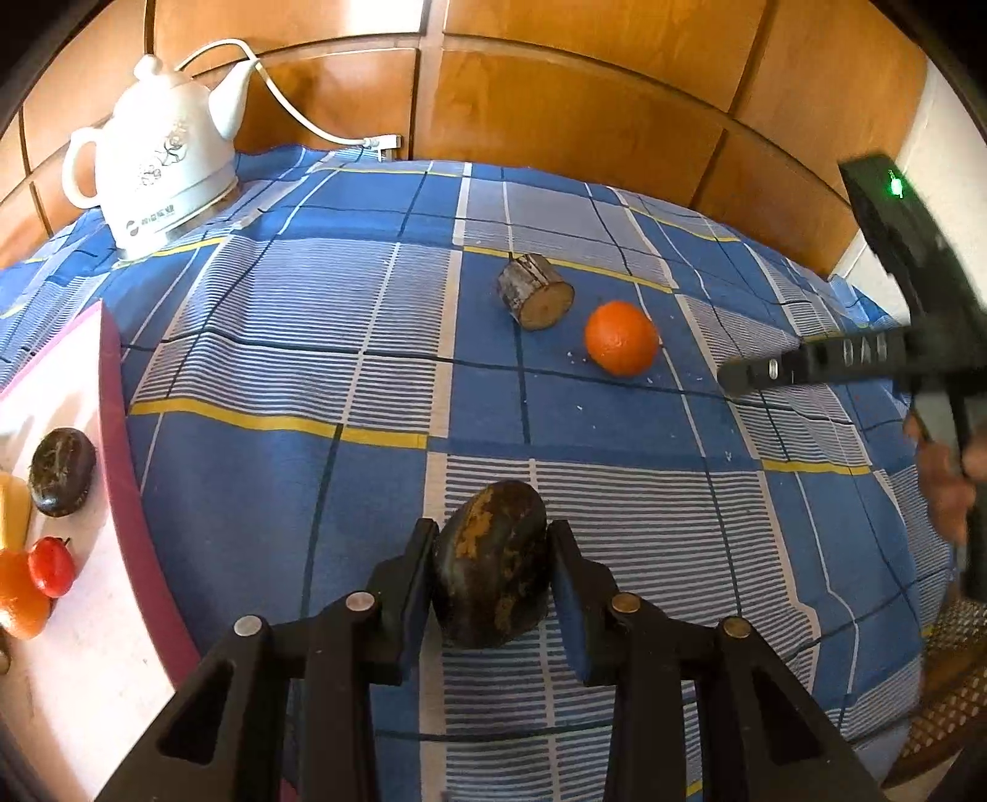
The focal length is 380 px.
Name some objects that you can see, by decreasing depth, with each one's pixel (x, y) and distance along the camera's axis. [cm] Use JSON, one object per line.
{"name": "wooden log piece", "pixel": [535, 294], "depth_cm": 17.9}
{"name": "orange fruit", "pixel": [619, 337], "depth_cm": 17.0}

